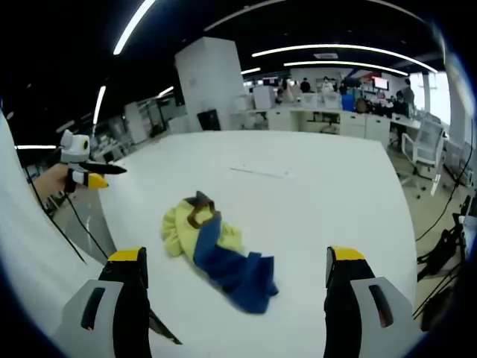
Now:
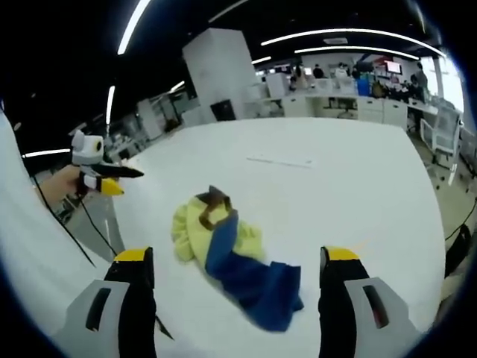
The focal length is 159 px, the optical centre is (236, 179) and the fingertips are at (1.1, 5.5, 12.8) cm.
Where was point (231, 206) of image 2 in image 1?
[215, 209]
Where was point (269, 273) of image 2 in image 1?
[247, 263]
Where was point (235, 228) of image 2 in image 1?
[218, 227]
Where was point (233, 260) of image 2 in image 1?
[217, 253]
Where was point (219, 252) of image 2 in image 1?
[205, 247]
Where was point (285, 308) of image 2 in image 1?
[261, 293]
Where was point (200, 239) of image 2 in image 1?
[188, 237]
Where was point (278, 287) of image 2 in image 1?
[255, 275]
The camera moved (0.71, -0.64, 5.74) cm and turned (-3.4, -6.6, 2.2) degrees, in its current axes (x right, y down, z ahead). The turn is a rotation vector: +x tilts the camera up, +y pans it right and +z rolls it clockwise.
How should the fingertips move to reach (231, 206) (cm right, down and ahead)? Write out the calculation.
Match in image 1: (215, 209)
Lens distortion: small
Without the rotation = (215, 209) rotated by (3.4, 6.6, -2.2) degrees = (235, 200)
Disparity in y = 200 - 206 = -6 px, too small to triangulate
Depth by eye ~ 39.5 cm
Right of the camera = (x - centre x) * depth / focal length = (231 - 236) * 39.5 / 159 = -1.2 cm
Down from the camera = (y - centre y) * depth / focal length = (206 - 179) * 39.5 / 159 = 6.7 cm
From the fingertips = (right, down, depth) - fingertips = (-1.2, 6.7, 39.5) - (1.1, 5.5, 12.8) = (-2.3, 1.2, 26.7) cm
Between the fingers? no
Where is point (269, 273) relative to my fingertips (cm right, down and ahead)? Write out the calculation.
Match in image 1: (247, 263)
Lens distortion: too large to triangulate
Depth by eye ~ 19.1 cm
Right of the camera ~ 4.7 cm
Down from the camera ~ 13.1 cm
From the fingertips = (right, down, depth) - fingertips = (4.7, 13.1, 19.1) - (1.1, 5.5, 12.8) = (3.6, 7.6, 6.3) cm
Between the fingers? no
